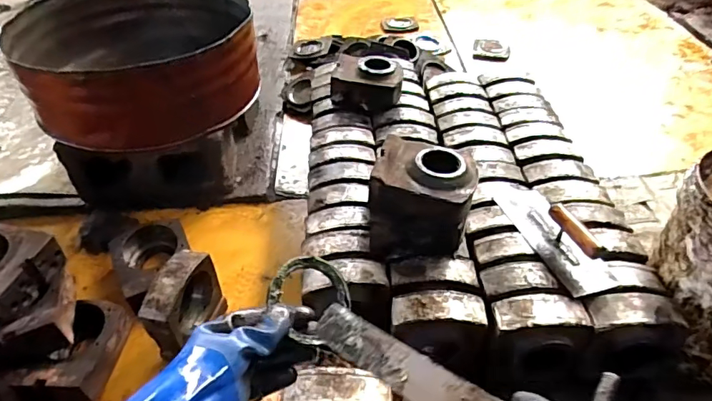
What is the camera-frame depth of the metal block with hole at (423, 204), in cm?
89.0
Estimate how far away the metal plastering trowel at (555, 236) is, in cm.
87.9
